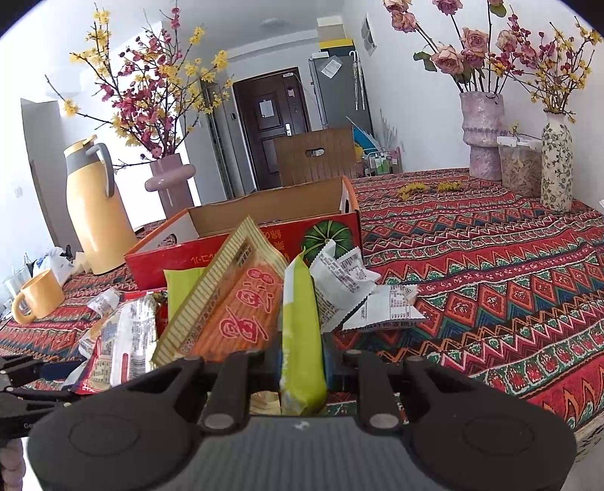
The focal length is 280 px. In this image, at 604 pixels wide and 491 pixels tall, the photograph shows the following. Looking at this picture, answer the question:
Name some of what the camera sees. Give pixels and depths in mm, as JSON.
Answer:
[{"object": "lime-green snack packet", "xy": [300, 332], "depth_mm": 114}]

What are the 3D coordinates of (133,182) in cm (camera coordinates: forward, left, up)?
(255.4, 185.7, 98.9)

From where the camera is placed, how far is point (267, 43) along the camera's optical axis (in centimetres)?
335.5

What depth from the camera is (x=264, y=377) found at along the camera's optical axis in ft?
0.295

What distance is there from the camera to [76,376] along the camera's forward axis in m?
0.186

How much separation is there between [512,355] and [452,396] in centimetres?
15.9

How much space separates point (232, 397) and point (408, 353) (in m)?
0.166

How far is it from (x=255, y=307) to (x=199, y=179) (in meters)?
3.114

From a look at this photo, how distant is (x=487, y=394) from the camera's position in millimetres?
57

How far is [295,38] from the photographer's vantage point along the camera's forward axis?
3.324 metres

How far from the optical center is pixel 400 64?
1.327 meters

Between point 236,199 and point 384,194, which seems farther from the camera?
point 384,194

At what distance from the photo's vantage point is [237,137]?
4158 millimetres

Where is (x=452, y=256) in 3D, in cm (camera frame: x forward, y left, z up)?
(29.8, -17.6, 1.9)

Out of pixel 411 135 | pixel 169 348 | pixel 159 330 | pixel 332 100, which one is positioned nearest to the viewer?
pixel 169 348

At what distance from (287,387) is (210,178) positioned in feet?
11.544

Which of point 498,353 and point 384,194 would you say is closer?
point 498,353

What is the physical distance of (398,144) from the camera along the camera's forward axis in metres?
1.923
